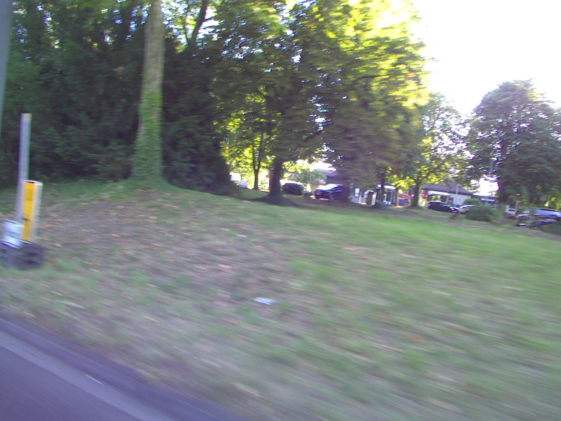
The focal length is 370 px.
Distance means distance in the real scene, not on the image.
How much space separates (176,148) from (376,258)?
348 inches

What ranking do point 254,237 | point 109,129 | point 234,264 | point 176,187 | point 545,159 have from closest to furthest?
point 234,264, point 254,237, point 109,129, point 176,187, point 545,159

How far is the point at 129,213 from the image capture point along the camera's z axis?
8.74 meters

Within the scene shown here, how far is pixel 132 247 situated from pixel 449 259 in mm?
5588

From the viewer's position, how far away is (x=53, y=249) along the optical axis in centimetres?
659

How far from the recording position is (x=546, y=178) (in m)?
35.5

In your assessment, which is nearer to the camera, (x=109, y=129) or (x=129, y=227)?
(x=129, y=227)

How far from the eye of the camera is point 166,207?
9.19 meters

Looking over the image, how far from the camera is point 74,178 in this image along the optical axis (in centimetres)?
1215

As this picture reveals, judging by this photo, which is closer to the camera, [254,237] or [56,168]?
[254,237]

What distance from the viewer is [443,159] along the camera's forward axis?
147ft

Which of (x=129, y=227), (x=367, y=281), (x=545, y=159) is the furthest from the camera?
(x=545, y=159)

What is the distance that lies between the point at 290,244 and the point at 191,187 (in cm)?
715

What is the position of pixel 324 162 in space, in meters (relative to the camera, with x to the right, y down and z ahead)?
(1.57, -1.66, 13.14)

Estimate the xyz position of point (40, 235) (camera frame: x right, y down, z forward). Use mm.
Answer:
(-4955, 499, 7615)

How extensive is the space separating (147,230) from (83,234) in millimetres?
1271

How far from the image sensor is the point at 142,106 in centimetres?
1006

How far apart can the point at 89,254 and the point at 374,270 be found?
487cm

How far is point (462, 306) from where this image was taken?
450 cm

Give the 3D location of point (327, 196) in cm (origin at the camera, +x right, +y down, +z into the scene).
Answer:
(396, -113, 3089)

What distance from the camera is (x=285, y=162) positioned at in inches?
644

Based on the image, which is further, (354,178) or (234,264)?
(354,178)

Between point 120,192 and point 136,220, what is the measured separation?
208cm
